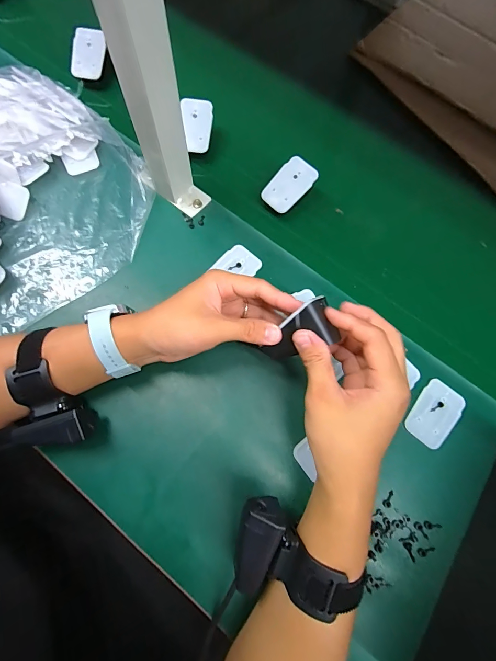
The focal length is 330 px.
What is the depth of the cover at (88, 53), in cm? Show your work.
Opposite edges: (91, 28), (85, 80)
Actual size ≈ 7.5 cm
Size in the image = √((91 − 85)² + (80 − 28)²) = 52 px
Distance = focal length × actual size / size in the image = 330 × 7.5 / 52 = 47.6 cm
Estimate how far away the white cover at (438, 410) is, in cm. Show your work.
Opposite edges: (451, 388), (417, 439)
Actual size ≈ 6.6 cm
Size in the image = √((451 − 417)² + (439 − 388)²) = 61 px
Distance = focal length × actual size / size in the image = 330 × 6.6 / 61 = 35.7 cm
